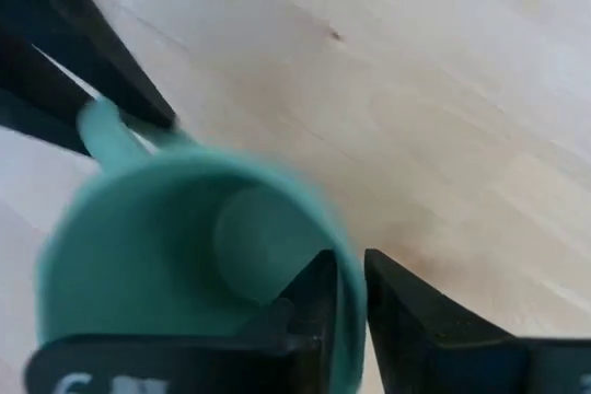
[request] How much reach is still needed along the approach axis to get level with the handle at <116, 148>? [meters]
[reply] 0.008 m
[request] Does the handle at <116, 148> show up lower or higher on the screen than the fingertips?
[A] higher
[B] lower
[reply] [A] higher
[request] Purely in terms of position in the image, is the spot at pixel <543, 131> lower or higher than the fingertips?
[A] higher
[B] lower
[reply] [A] higher
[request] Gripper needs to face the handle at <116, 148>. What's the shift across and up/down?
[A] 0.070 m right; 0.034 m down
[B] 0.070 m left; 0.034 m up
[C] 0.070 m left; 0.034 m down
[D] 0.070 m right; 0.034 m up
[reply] [B] 0.070 m left; 0.034 m up
